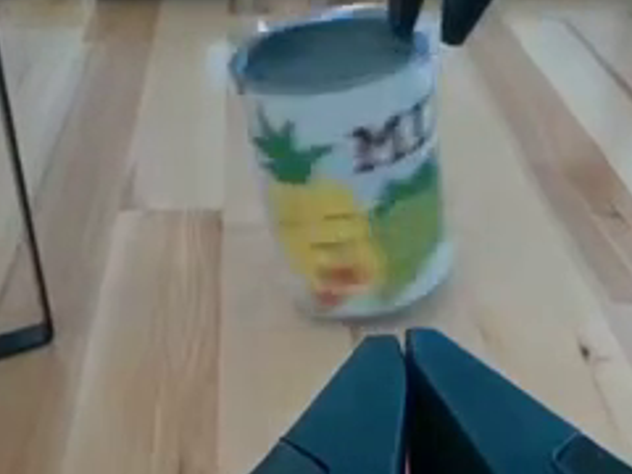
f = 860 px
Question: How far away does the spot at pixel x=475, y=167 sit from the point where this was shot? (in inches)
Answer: 15.2 in

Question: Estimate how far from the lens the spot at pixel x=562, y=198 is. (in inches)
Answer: 14.3 in

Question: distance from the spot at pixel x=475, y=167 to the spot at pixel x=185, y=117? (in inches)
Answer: 5.7 in

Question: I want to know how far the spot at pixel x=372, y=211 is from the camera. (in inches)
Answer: 10.4 in

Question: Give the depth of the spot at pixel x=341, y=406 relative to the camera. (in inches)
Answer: 3.3 in

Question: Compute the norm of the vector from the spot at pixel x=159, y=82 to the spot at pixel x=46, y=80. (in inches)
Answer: 2.4 in

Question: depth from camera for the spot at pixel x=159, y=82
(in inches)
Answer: 17.9 in

